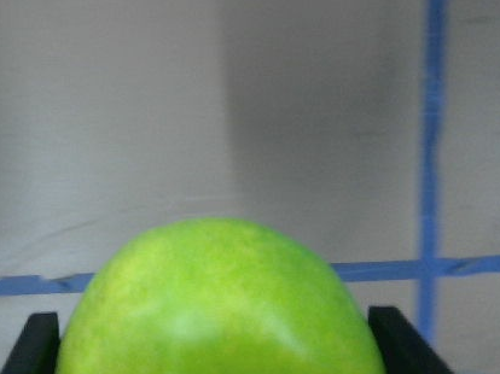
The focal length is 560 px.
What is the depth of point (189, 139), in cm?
27.9
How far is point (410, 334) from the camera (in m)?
0.142
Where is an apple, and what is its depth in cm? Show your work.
Location: (213, 316)
Endpoints: (71, 316), (362, 316)
Size in the image = 362 − 71 = 291 px
Physical size ≈ 7.9 cm
Depth = focal length × physical size / size in the image = 560 × 7.9 / 291 = 15.2 cm
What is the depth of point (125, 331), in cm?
14.6
